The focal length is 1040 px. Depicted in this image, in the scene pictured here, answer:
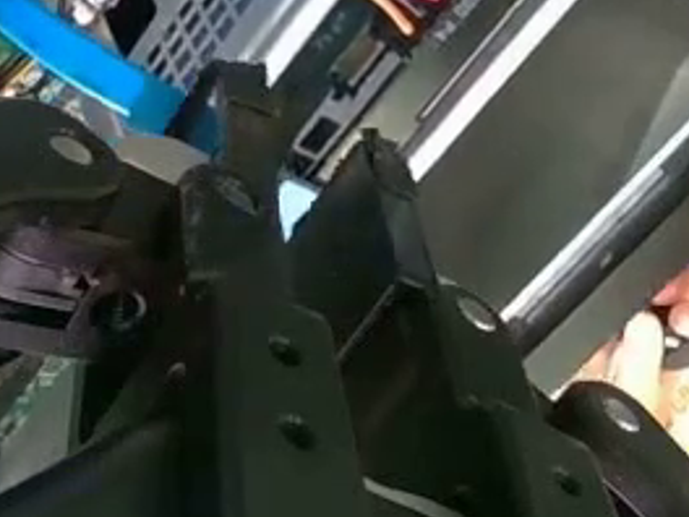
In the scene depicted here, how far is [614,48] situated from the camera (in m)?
0.250

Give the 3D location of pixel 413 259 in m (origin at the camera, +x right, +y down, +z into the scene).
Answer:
(0.008, 0.000, 0.134)

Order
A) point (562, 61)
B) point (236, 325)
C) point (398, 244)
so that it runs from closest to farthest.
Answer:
point (236, 325) → point (398, 244) → point (562, 61)

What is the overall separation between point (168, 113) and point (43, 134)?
0.044 meters

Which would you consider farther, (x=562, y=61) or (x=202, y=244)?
(x=562, y=61)

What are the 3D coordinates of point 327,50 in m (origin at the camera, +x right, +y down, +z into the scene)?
(-0.004, -0.039, 0.196)

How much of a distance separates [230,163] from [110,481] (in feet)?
0.185

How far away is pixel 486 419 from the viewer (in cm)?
10.1

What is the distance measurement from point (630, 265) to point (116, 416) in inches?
6.01

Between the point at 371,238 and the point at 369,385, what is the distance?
0.070 ft

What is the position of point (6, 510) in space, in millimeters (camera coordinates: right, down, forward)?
(-24, 18, 70)

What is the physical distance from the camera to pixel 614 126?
9.34 inches

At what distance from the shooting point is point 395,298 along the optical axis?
0.130m

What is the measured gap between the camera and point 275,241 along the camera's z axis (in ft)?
0.373

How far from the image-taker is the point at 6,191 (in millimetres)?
95

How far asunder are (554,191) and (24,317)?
0.523 ft

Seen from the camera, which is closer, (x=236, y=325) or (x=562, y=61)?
(x=236, y=325)

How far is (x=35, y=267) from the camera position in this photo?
106 millimetres

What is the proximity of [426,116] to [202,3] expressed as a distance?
0.056m

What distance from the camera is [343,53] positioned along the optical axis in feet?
0.642

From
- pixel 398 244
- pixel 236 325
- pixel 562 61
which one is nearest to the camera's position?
pixel 236 325

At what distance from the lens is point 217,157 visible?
0.128 metres
